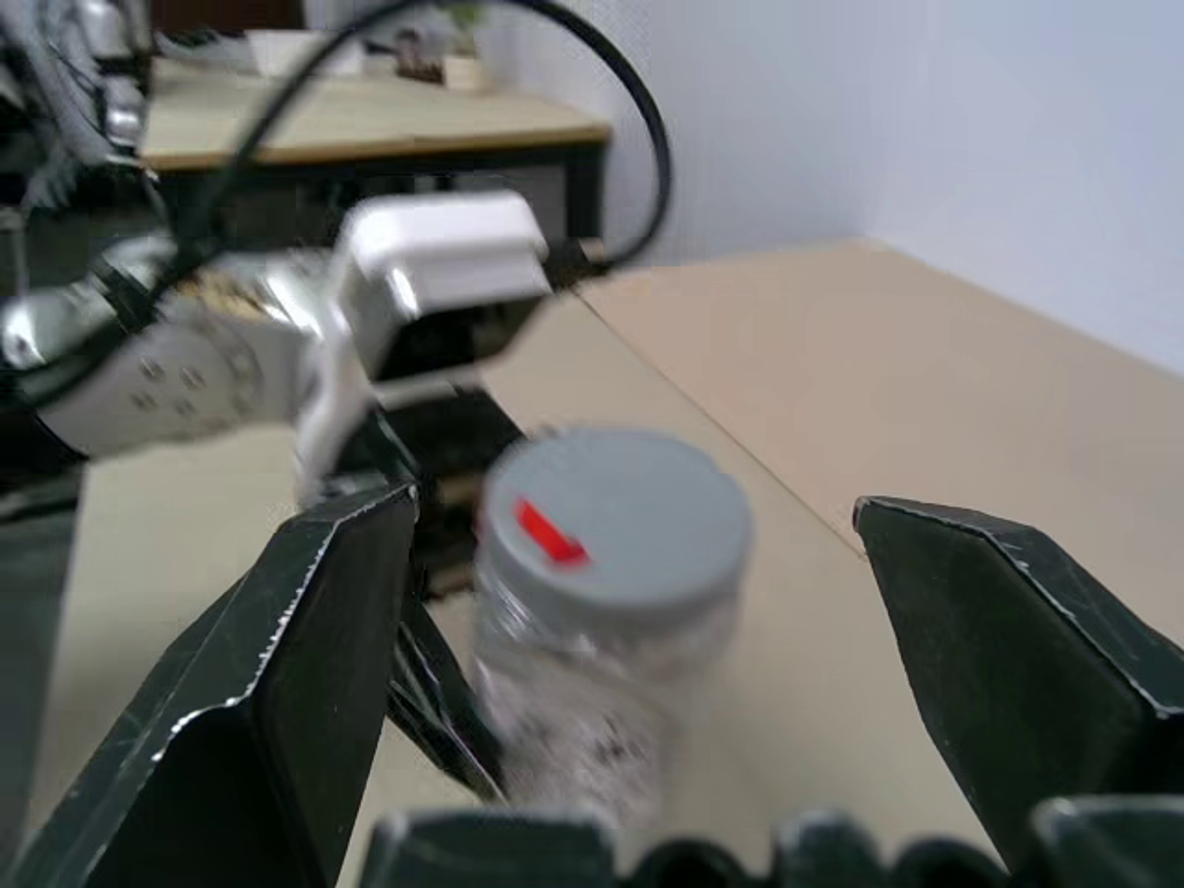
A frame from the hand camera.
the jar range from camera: 14 cm
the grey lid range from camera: 14 cm
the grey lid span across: 5 cm
